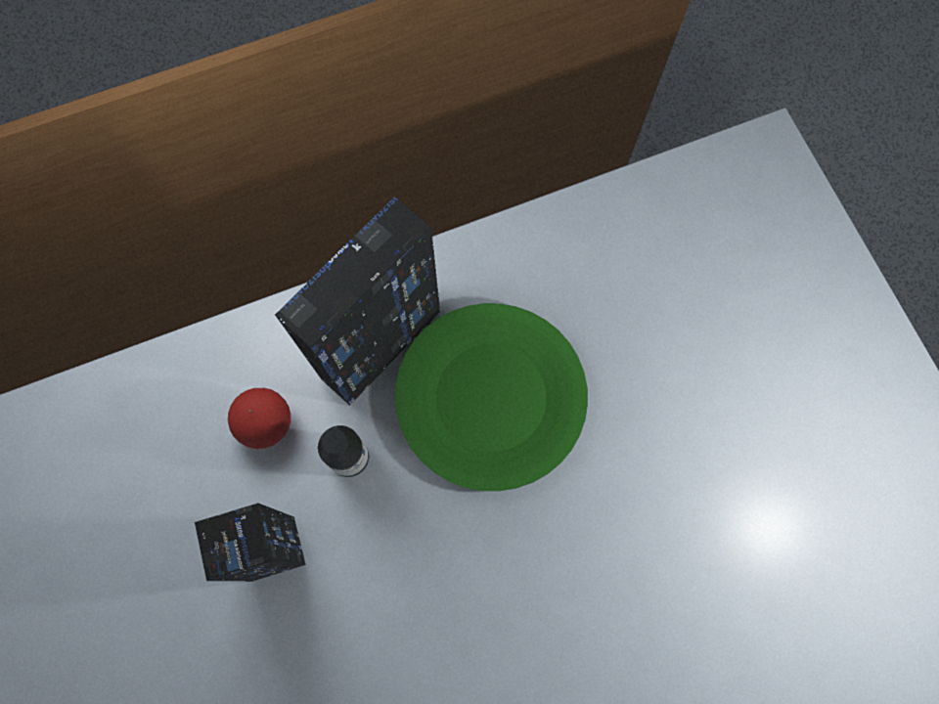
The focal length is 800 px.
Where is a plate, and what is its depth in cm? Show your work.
Pixel: (491, 397)
Endpoints: (395, 397), (587, 397)
Span in pixels = 587 − 395 = 192 px
Real span ≈ 26.7 cm
Distance from the camera = focal length × real span ÷ span in pixels = 800 × 26.7 ÷ 192 = 111.2 cm
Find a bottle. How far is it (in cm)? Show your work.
Pixel: (343, 451)
Endpoints: (329, 465), (358, 436)
Span in pixels = √((358 − 329)² + (465 − 436)²) = 41 px
Real span ≈ 5.1 cm
Distance from the camera = focal length × real span ÷ span in pixels = 800 × 5.1 ÷ 41 = 99.5 cm
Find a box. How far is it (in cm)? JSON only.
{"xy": [248, 544], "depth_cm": 89.1}
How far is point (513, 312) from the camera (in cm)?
115.4
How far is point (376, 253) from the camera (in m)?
0.887
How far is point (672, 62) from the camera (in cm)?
229.5
